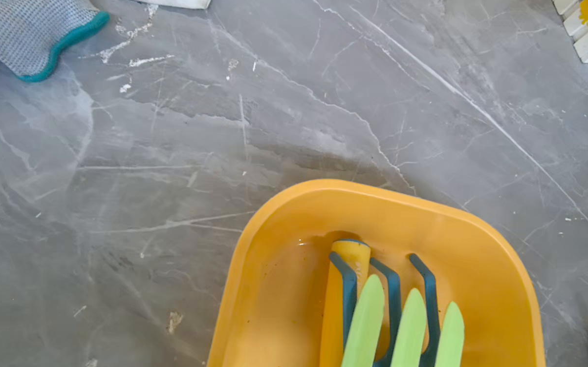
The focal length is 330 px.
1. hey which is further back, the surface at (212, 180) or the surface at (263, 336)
The surface at (212, 180)
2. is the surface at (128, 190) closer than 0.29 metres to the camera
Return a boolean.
True
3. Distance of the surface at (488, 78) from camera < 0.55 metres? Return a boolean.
True
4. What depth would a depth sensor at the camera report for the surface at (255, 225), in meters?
0.152 metres
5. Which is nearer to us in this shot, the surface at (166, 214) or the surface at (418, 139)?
The surface at (166, 214)
